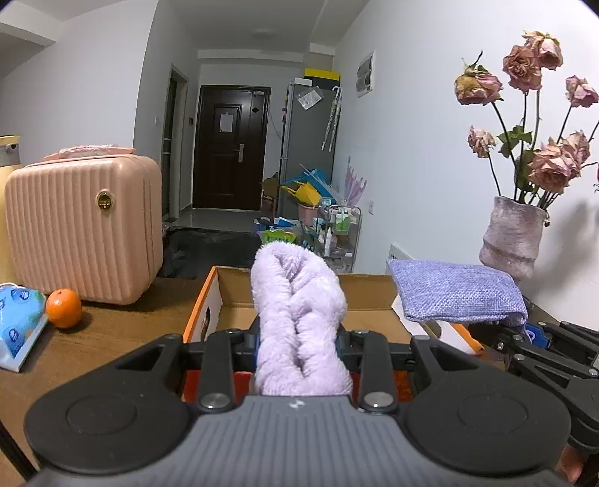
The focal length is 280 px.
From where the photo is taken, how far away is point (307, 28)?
9.141 feet

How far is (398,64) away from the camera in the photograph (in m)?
1.389

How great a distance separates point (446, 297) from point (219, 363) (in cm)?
13.7

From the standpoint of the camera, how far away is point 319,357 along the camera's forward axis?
3.92 inches

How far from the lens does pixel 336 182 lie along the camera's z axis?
2.818 m

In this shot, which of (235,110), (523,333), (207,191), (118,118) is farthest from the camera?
(207,191)

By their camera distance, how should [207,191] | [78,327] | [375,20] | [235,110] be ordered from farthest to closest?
[207,191]
[235,110]
[375,20]
[78,327]

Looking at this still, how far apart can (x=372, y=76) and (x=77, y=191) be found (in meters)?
2.126

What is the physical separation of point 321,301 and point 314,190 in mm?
2572

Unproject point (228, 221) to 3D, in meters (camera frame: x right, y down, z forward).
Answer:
(-1.058, -0.431, 4.159)

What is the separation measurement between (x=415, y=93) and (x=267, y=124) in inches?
143.23

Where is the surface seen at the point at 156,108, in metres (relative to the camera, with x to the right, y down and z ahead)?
(-1.596, -1.595, 2.574)

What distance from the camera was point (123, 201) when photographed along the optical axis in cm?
33.5

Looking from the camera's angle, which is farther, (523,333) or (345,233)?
(345,233)

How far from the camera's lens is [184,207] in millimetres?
4478

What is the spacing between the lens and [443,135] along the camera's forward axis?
3.400 ft

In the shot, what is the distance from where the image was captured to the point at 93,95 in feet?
6.244

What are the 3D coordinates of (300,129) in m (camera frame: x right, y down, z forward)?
(0.028, -1.293, 2.816)

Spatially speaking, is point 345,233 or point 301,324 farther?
point 345,233

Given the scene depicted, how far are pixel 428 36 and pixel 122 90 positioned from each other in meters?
2.578

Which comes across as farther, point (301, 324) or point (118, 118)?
point (118, 118)

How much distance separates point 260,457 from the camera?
0.137 ft

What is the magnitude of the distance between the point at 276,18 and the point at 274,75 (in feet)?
5.157
